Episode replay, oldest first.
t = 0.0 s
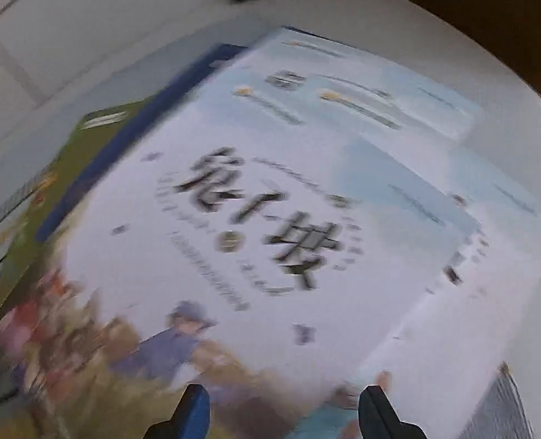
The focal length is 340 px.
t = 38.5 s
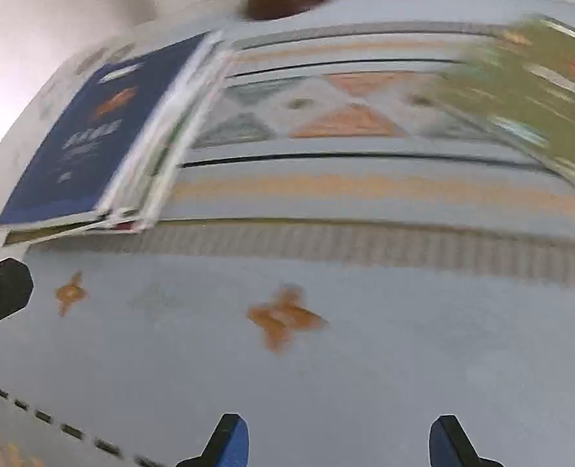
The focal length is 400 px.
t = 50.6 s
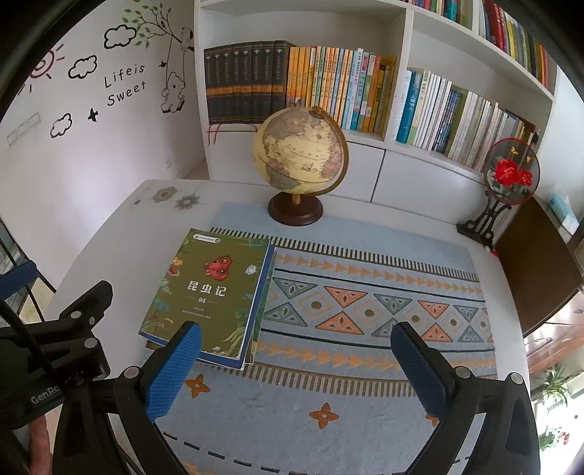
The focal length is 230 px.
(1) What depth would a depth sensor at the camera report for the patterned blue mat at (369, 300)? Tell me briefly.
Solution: 40.7 centimeters, roughly.
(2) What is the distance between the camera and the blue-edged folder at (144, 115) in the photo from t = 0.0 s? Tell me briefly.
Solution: It's roughly 24.6 centimeters from the lens.
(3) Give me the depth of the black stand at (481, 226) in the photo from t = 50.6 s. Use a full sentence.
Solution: The camera is 52.1 centimeters from the black stand at (481, 226) in the photo from t = 50.6 s.
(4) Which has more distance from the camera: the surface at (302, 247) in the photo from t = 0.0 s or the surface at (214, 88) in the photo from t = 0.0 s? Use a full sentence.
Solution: It's the surface at (214, 88) in the photo from t = 0.0 s.
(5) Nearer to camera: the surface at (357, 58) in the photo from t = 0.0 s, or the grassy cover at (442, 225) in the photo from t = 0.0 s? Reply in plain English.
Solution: The grassy cover at (442, 225) in the photo from t = 0.0 s, by the look of it.
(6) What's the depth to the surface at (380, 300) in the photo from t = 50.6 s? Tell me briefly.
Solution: 40.8 centimeters, roughly.
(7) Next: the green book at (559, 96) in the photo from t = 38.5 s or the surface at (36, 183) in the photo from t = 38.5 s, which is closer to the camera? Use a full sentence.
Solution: That's the green book at (559, 96) in the photo from t = 38.5 s.
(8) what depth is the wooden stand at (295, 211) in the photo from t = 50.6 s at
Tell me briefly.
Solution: 53.7 centimeters or so.
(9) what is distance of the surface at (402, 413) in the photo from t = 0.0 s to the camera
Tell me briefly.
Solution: That's 10.4 centimeters.
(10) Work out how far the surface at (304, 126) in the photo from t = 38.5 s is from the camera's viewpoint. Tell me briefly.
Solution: That's 31.5 centimeters.
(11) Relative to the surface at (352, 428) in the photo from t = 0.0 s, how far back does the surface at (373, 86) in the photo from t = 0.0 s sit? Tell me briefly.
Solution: I'd say 8.1 centimeters.
